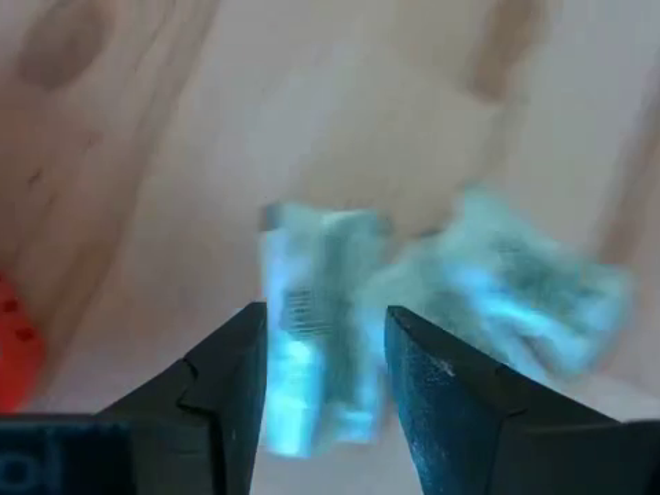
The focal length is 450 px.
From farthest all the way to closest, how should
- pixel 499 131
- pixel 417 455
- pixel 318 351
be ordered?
pixel 499 131 > pixel 318 351 > pixel 417 455

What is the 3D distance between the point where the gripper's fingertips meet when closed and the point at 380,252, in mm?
24

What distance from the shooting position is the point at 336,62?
12.2 cm

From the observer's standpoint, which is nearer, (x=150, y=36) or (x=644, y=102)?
(x=150, y=36)

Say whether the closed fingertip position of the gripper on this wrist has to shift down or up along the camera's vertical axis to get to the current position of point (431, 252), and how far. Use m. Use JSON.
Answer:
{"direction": "up", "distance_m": 0.019}

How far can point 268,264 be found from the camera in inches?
4.47

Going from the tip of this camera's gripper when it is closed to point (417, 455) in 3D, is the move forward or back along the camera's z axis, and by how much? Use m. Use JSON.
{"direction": "back", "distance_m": 0.022}

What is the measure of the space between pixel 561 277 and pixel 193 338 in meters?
0.102

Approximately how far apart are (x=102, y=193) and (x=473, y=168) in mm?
101

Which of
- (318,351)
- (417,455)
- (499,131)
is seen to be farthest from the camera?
(499,131)

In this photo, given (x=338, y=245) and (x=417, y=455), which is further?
(x=338, y=245)

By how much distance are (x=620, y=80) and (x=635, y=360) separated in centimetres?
8.6

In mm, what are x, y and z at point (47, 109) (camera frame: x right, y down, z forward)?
(-70, -34, 104)

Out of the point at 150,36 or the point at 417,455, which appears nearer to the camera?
the point at 417,455

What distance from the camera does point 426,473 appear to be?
0.275ft

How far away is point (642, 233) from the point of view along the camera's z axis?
145 mm

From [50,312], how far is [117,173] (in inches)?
1.47

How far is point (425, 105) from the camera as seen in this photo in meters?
0.128

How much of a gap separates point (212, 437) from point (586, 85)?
146 millimetres

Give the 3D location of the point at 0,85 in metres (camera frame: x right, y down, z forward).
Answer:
(-0.080, -0.039, 0.101)

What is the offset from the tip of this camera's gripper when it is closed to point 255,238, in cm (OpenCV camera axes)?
(-2.0, -2.2, 0.5)

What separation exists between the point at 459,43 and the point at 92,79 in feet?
0.331

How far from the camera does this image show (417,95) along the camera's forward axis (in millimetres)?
127

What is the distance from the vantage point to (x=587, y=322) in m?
0.129

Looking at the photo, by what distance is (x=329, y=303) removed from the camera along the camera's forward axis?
0.112 metres

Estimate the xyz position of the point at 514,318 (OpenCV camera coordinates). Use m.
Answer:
(0.049, 0.019, 0.124)

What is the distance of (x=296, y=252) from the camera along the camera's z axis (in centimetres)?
11.1
